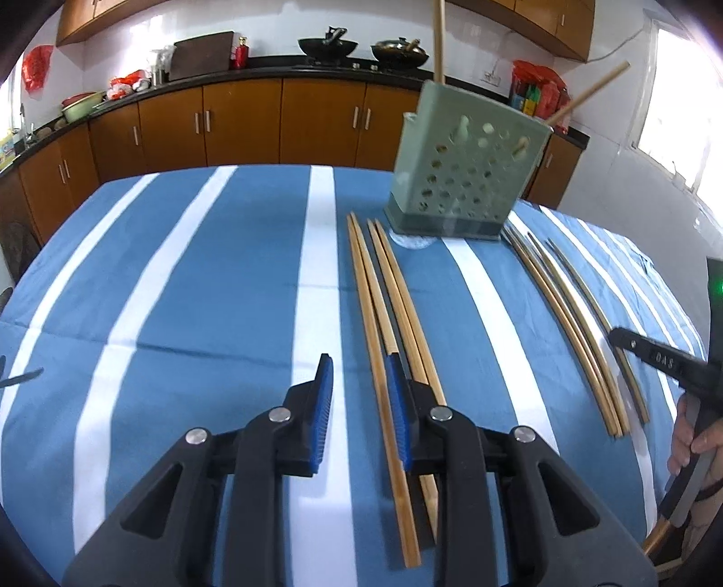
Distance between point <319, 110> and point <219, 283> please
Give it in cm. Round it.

122 centimeters.

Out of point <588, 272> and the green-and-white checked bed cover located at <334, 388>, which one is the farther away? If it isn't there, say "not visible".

not visible

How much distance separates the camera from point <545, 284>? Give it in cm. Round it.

23 centimeters.

